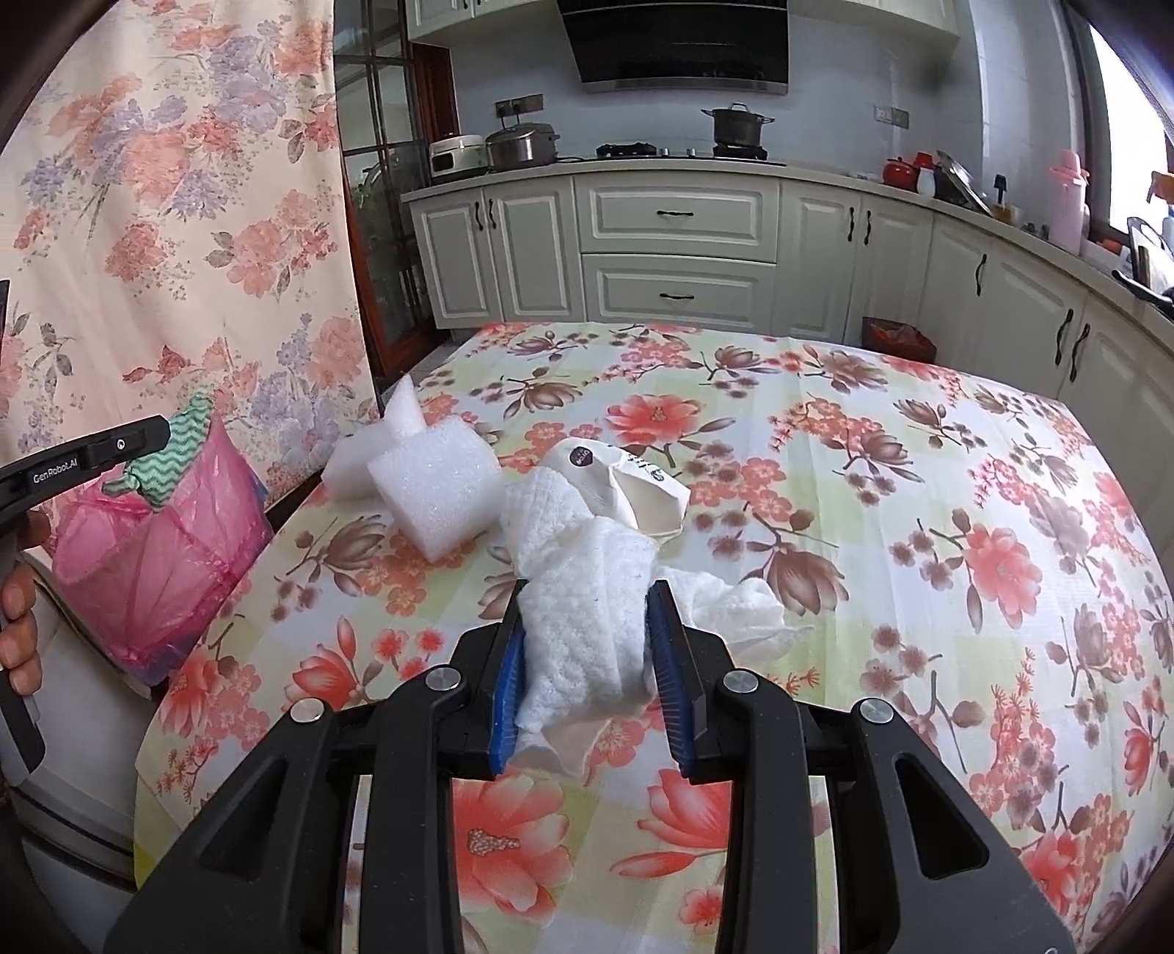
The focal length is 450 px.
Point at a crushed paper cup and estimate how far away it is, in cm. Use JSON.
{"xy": [623, 485], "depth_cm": 24.1}
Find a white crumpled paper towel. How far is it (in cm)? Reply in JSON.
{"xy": [587, 588], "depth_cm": 10.0}
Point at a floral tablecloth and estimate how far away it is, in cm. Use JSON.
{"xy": [917, 549], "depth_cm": 23.0}
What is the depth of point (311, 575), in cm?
26.3
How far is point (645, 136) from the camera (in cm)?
157.4
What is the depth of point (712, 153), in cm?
139.7
